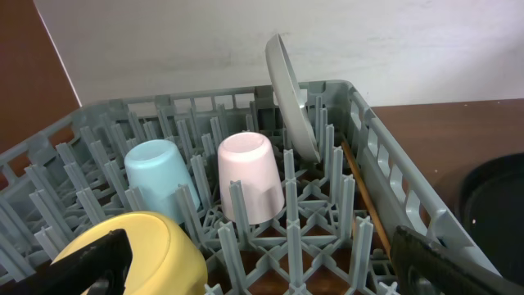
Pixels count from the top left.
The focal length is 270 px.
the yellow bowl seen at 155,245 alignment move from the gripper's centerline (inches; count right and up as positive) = [-3.2, -3.2]
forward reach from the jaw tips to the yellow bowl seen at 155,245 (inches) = 3.0
